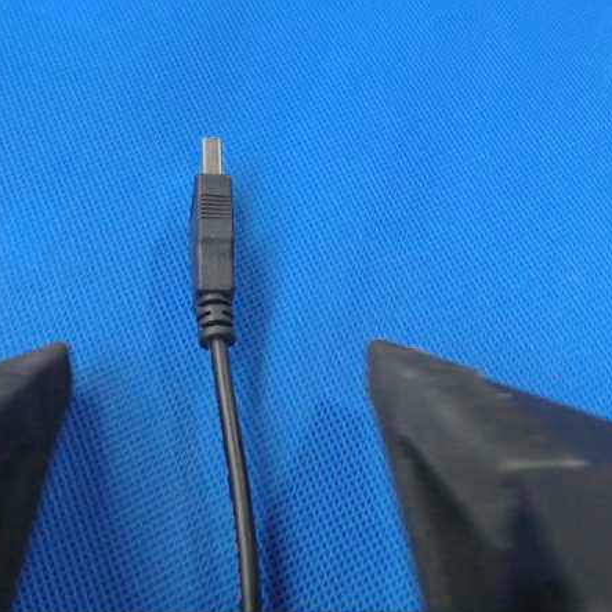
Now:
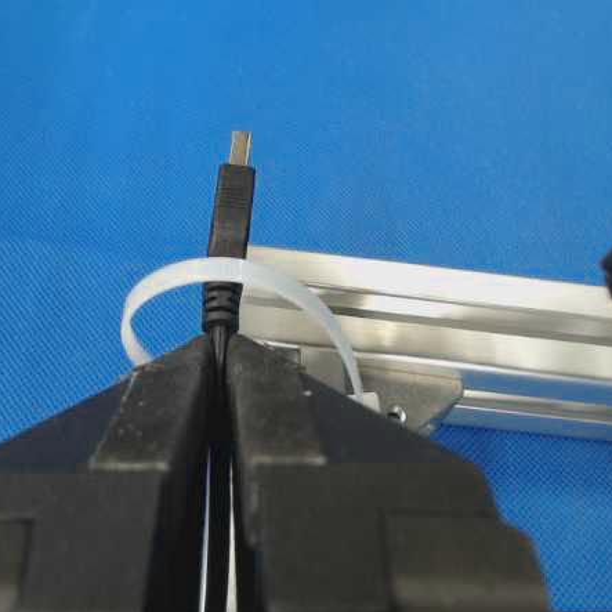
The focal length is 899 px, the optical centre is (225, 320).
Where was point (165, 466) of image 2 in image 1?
on the gripper
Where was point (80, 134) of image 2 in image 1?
out of view
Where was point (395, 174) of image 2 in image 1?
out of view
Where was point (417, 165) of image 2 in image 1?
out of view
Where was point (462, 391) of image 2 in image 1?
out of view
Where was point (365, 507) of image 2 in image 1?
on the gripper
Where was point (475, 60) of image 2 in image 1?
out of view
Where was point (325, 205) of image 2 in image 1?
out of view
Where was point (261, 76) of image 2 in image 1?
out of view
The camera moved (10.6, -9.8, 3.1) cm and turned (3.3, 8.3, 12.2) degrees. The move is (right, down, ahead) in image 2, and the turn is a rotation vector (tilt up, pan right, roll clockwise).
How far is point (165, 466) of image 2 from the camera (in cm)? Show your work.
Match in image 1: it moves with the camera, so can't triangulate
Depth ≈ 9.8 cm
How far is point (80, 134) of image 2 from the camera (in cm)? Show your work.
Match in image 1: out of view, so can't triangulate
Depth ≈ 27.8 cm
